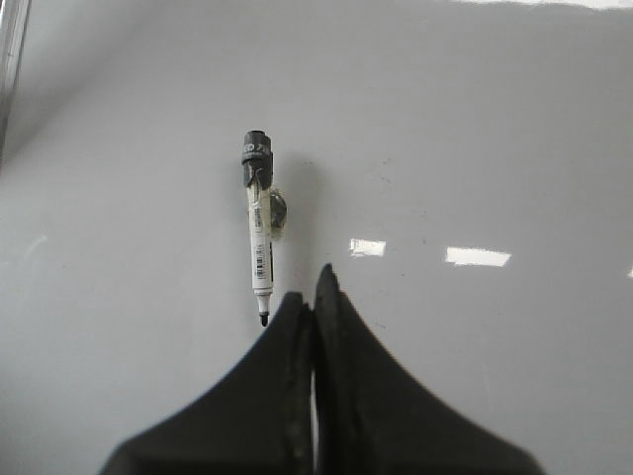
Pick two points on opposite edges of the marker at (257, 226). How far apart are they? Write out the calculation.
Physical size: about 12.1 cm
Endpoints: (257, 131), (257, 302)
Apparent size = 302 - 131 = 171 px
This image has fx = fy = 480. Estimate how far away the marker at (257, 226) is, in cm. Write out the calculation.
Depth = focal length * physical size / apparent size = 480 * 12.1 / 171 = 34.0 cm
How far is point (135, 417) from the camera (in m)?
0.345
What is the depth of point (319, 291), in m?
0.119
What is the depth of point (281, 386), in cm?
7.4
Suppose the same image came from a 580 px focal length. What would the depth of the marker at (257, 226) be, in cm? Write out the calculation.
Depth = focal length * physical size / apparent size = 580 * 12.1 / 171 = 41.0 cm
